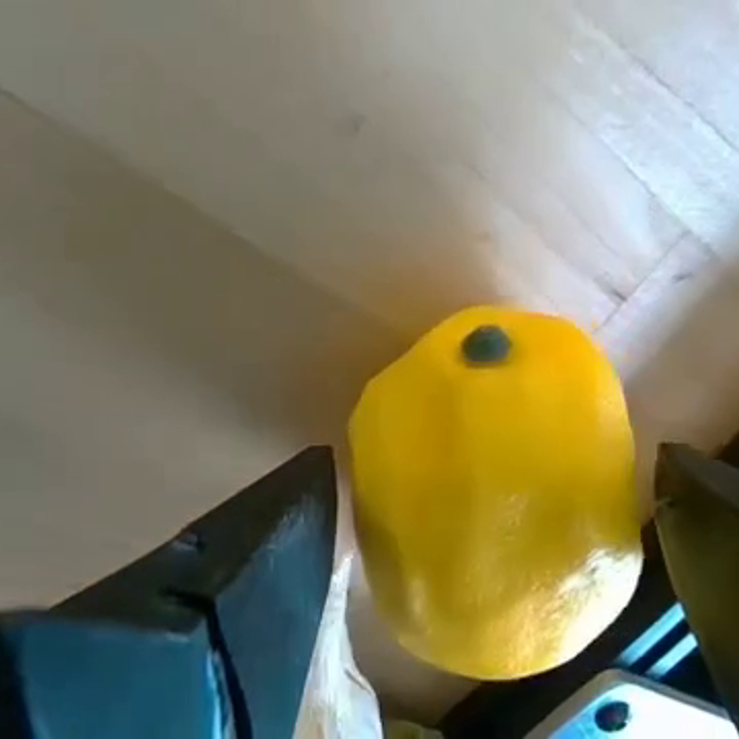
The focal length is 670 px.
Query: How far am I from the lemon at (497, 510), measured at the fingertips?
Result: Roughly 1.5 cm.
